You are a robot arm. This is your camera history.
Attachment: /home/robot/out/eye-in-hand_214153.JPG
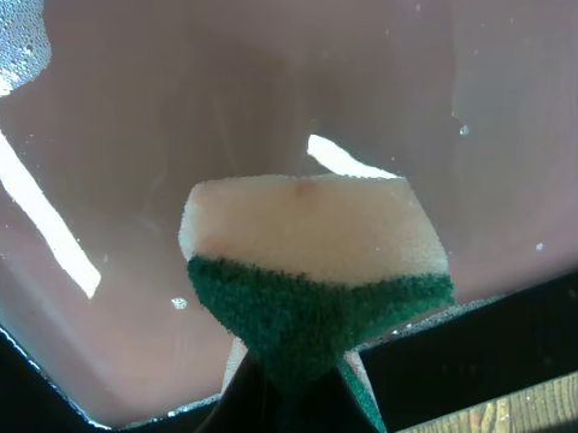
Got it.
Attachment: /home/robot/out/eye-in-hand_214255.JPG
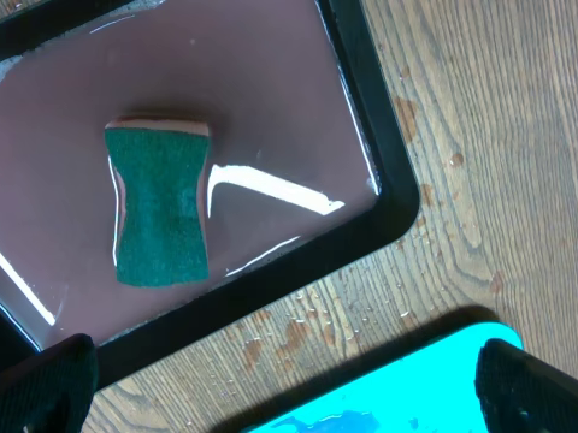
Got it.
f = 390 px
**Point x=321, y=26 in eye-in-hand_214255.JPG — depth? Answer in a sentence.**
The distance between the lens and point x=321, y=26 in eye-in-hand_214255.JPG is 8.8 in.

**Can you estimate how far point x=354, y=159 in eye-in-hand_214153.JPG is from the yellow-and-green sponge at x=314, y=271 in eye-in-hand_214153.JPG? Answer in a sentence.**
The direct distance between the yellow-and-green sponge at x=314, y=271 in eye-in-hand_214153.JPG and point x=354, y=159 in eye-in-hand_214153.JPG works out to 2.9 in.

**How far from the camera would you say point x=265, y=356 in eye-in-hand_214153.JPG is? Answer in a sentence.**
Point x=265, y=356 in eye-in-hand_214153.JPG is at a depth of 2.7 in.

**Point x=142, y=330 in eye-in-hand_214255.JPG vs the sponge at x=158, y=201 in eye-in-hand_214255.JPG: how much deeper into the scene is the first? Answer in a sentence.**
The depth gap between the sponge at x=158, y=201 in eye-in-hand_214255.JPG and the farther point x=142, y=330 in eye-in-hand_214255.JPG is 1.9 in.

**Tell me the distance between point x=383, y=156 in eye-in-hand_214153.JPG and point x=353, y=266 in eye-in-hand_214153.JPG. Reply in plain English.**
Straight-line distance, point x=383, y=156 in eye-in-hand_214153.JPG to point x=353, y=266 in eye-in-hand_214153.JPG: 2.9 in.

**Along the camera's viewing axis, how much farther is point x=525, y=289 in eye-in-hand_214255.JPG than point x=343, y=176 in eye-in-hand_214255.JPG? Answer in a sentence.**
Seen from the camera, point x=525, y=289 in eye-in-hand_214255.JPG lies further off than point x=343, y=176 in eye-in-hand_214255.JPG by about 2.9 in.

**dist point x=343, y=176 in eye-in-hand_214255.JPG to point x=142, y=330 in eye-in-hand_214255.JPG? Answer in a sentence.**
The straight-line distance between point x=343, y=176 in eye-in-hand_214255.JPG and point x=142, y=330 in eye-in-hand_214255.JPG is 6.6 in.

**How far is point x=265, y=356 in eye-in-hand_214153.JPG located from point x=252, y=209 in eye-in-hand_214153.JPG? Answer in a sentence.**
A straight line from point x=265, y=356 in eye-in-hand_214153.JPG to point x=252, y=209 in eye-in-hand_214153.JPG would be 1.1 in long.

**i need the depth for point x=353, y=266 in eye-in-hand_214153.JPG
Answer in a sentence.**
The distance from the camera to point x=353, y=266 in eye-in-hand_214153.JPG is 2.9 in.

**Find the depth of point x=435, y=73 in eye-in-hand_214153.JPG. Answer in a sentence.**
The camera is separated from point x=435, y=73 in eye-in-hand_214153.JPG by 5.0 in.

